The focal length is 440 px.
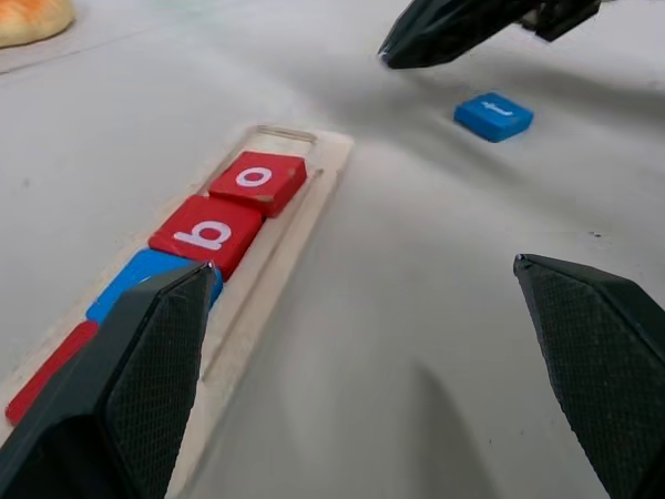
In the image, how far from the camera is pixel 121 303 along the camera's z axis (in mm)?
74

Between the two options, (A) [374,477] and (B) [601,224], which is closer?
(A) [374,477]

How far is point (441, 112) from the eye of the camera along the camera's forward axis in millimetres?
244

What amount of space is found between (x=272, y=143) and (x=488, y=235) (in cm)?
11.0

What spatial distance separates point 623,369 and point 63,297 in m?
0.153

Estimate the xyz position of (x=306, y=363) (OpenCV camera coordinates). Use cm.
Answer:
(-0.8, 3.4, 12.9)

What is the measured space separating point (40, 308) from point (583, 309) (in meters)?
0.151

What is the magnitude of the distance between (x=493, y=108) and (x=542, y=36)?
39mm

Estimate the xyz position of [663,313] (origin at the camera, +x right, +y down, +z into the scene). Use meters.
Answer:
(0.053, 0.010, 0.069)

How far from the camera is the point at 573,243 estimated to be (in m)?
0.172

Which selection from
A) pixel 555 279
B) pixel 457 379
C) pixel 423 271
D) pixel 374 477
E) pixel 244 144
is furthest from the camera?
pixel 244 144

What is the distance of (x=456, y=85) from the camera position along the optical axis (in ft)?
0.877

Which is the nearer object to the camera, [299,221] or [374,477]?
[374,477]

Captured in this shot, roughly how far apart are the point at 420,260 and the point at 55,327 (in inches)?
4.83

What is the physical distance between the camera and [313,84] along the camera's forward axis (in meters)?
0.259

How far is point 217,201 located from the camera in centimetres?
16.7

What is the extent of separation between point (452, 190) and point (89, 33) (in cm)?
28.8

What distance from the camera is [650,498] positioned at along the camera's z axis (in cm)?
6.3

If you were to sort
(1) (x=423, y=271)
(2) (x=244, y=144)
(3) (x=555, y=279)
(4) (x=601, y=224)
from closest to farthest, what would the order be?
1. (3) (x=555, y=279)
2. (1) (x=423, y=271)
3. (4) (x=601, y=224)
4. (2) (x=244, y=144)

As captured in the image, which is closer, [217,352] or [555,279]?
[555,279]

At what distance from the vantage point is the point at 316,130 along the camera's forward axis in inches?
8.80

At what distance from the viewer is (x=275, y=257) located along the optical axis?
0.159 meters

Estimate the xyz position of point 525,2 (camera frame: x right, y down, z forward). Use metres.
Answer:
(0.078, -0.100, 0.176)
